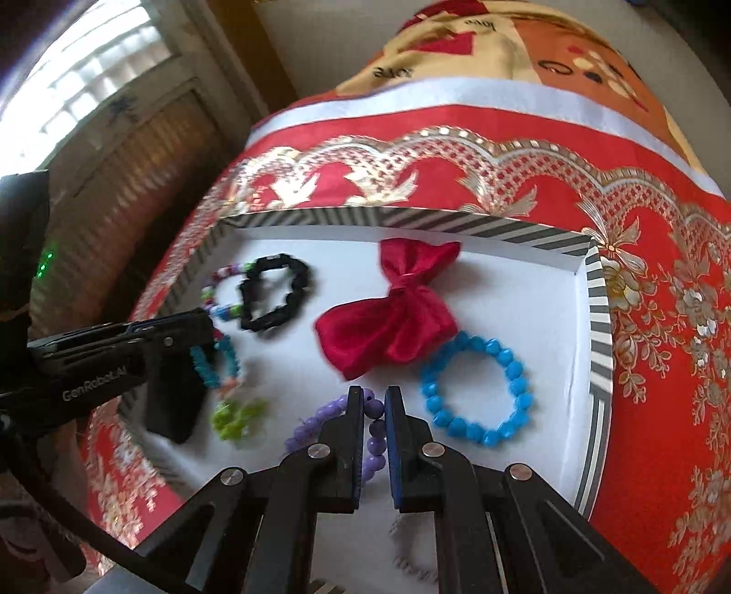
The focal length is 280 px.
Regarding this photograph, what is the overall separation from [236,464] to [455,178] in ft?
0.921

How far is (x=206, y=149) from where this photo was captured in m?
0.447

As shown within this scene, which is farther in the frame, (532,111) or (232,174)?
(232,174)

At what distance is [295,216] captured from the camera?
0.218 meters

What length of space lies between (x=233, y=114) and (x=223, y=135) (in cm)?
6.1

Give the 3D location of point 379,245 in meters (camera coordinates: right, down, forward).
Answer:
(0.009, -0.057, 0.199)

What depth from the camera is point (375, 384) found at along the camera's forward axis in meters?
0.161

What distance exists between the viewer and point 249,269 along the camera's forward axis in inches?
8.50

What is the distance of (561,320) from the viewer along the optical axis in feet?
0.477

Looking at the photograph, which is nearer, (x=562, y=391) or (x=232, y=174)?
(x=562, y=391)

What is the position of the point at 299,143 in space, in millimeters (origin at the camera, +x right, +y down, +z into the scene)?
(-85, -225, 291)

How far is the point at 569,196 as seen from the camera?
0.176 metres

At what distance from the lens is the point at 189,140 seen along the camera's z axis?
0.403 meters

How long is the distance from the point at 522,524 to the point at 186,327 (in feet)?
0.584

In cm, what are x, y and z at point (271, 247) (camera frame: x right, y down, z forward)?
(-9.3, -7.3, 25.2)

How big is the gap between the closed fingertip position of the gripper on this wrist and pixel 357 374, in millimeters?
22

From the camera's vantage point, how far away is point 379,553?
0.370ft

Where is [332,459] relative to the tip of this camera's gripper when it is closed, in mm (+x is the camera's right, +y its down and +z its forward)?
(-11, 1, -57)

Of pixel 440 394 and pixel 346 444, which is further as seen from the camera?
pixel 440 394

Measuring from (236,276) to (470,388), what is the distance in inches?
8.86

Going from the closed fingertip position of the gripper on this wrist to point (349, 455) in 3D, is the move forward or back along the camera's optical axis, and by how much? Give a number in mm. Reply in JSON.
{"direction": "back", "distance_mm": 55}

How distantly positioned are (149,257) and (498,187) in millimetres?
573

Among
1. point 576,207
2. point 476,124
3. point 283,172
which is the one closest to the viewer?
point 576,207

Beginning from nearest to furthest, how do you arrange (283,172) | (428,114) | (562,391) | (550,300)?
(562,391)
(550,300)
(428,114)
(283,172)

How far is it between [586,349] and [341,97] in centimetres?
38.1

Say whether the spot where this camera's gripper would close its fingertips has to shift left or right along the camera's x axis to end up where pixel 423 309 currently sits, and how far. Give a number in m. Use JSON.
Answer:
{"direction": "right", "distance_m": 0.027}

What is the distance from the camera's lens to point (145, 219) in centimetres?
38.2
